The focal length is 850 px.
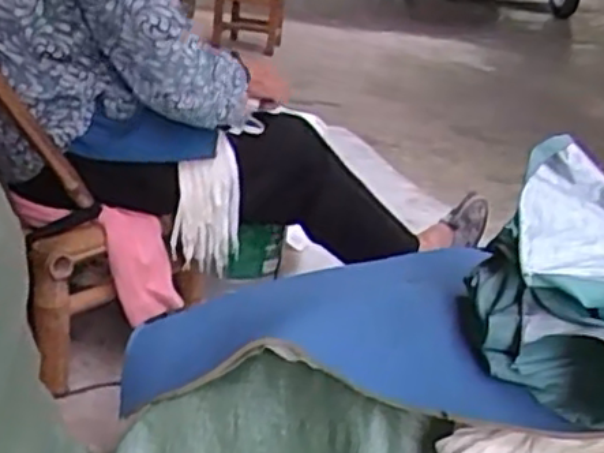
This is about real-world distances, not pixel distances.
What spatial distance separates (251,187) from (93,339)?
41.7 cm

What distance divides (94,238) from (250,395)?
44.4 centimetres

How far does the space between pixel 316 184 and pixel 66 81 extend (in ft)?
1.866

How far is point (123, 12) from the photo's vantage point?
42.64 inches

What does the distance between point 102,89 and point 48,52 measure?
3.23 inches

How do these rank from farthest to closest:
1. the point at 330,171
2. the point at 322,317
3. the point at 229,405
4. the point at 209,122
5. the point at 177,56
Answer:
the point at 330,171
the point at 209,122
the point at 177,56
the point at 322,317
the point at 229,405

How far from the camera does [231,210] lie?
1.357 m

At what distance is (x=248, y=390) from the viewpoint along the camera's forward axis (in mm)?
880

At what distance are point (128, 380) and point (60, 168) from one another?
12.58 inches

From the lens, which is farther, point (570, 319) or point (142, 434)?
point (142, 434)

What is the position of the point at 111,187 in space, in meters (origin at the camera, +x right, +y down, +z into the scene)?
(-0.266, -0.054, 1.196)

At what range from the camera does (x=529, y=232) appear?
79.8cm

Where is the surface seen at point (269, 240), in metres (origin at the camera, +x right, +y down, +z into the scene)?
(-0.059, 0.026, 1.525)

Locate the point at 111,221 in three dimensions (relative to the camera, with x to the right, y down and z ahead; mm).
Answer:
(-273, -7, 1224)

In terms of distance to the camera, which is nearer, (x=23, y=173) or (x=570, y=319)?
(x=570, y=319)

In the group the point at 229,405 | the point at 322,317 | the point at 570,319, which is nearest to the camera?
the point at 570,319

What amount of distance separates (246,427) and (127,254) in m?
0.430

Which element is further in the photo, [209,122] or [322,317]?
[209,122]

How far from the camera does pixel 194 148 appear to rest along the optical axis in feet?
4.035

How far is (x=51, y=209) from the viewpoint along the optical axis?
47.49 inches

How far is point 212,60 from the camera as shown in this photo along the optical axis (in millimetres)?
1163

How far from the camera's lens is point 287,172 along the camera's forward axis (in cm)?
156.4

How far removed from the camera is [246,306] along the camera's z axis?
3.388 feet
